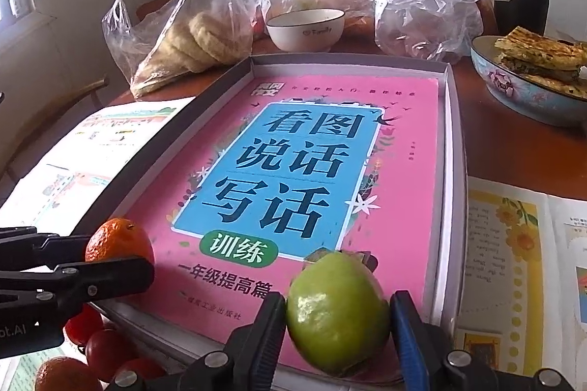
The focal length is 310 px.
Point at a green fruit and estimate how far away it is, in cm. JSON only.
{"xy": [336, 304], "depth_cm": 9.3}
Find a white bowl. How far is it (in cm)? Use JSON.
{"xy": [302, 29], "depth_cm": 35.0}
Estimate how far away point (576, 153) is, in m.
0.236
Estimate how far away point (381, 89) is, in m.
0.290
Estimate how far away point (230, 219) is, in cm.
18.9
